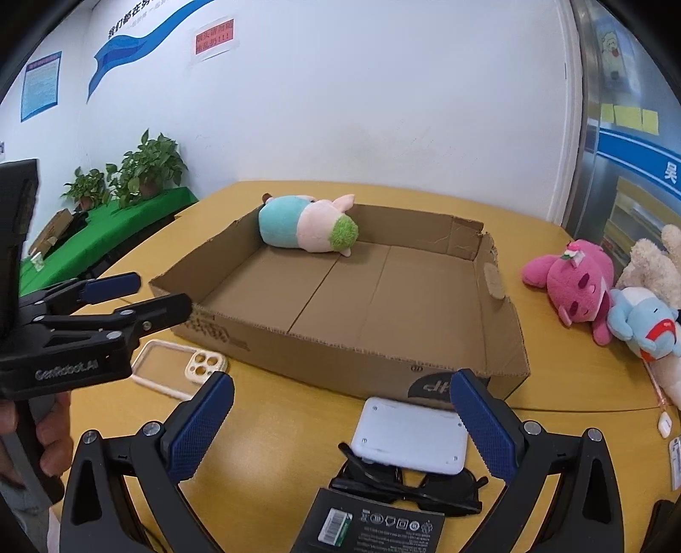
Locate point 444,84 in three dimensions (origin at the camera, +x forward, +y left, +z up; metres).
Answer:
(0.595, -0.334, 0.682)

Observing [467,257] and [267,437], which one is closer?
[267,437]

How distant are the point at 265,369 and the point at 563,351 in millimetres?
436

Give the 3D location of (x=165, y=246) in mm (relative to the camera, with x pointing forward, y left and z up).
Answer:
(563, 457, 126)

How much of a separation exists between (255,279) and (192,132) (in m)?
1.056

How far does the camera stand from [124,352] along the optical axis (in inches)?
3.13

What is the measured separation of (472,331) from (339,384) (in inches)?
7.94

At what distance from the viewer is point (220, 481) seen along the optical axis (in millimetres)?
184

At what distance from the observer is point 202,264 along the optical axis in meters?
0.370

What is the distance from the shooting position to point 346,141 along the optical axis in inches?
32.21

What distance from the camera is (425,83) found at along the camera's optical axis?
2.006 feet

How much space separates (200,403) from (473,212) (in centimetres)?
82.9

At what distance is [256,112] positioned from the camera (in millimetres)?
816

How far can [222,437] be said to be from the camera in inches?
8.76

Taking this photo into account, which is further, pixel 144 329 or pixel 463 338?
pixel 463 338

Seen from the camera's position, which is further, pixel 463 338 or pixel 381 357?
pixel 463 338

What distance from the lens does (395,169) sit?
837 millimetres
